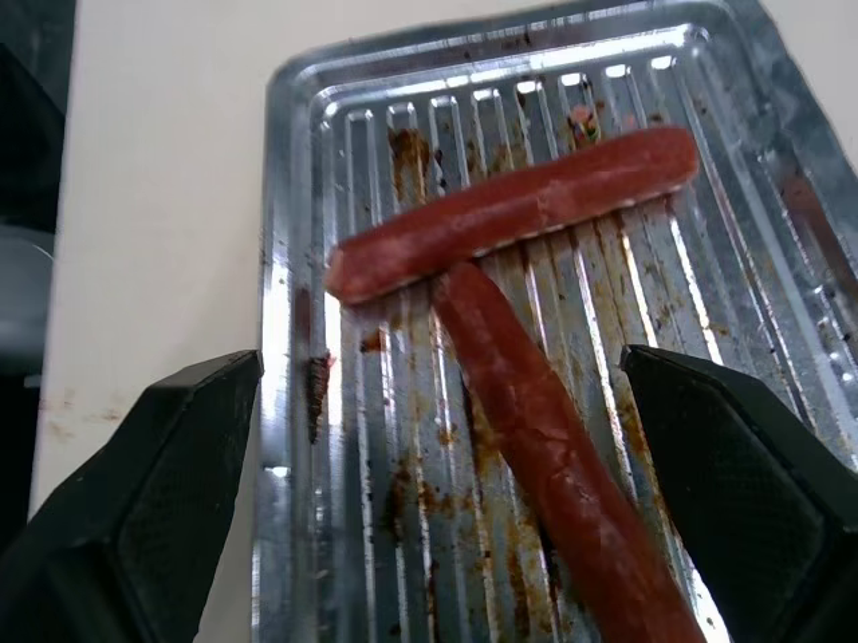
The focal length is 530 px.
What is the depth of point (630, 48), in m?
0.158
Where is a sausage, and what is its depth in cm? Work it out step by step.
Location: (542, 434)
Edges: (522, 486), (593, 445)
Apparent size = √((593 − 522)² + (486 − 445)²) = 82 px
Actual size ≈ 1.8 cm
Depth = focal length × actual size / apparent size = 530 × 1.8 / 82 = 11.6 cm
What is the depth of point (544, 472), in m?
0.111
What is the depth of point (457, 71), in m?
0.163
